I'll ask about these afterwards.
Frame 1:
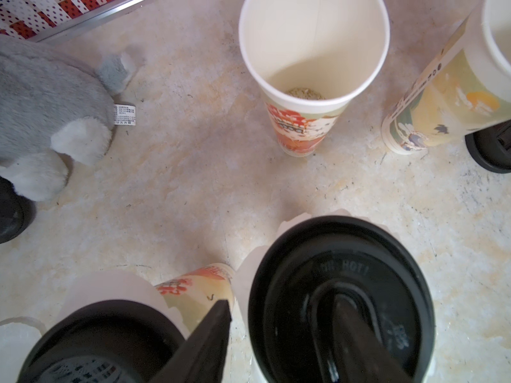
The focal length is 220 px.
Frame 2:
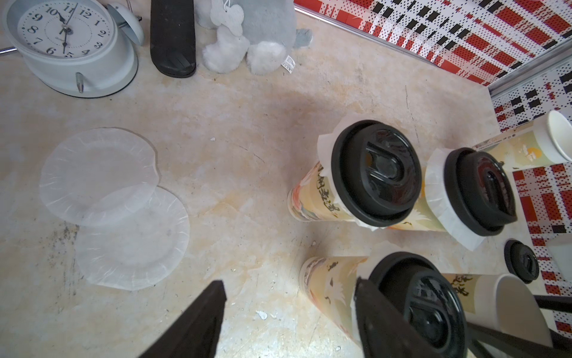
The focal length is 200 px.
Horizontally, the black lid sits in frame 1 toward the right.
